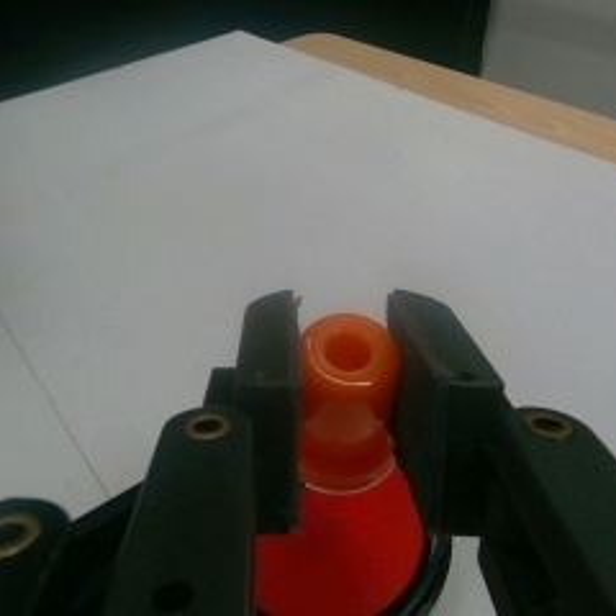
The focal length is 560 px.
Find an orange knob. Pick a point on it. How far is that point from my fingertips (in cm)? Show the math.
Where the fingertips would meet: pixel (338, 340), depth ~ 11.2 cm
Orange knob: pixel (350, 360), depth ~ 9.5 cm
Ahead = object depth - fingertip depth = 9.5 - 11.2 = -1.7 cm
Right of the fingertips ~ 0.1 cm
Down from the fingertips ~ 0.3 cm
Total distance = sqrt(ahead**2 + right**2 + down**2) = sqrt((-1.7)**2 + 0.1**2 + 0.3**2) = 1.7 cm
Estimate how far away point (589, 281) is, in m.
0.232
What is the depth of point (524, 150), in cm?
31.9
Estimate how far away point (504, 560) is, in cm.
6.9
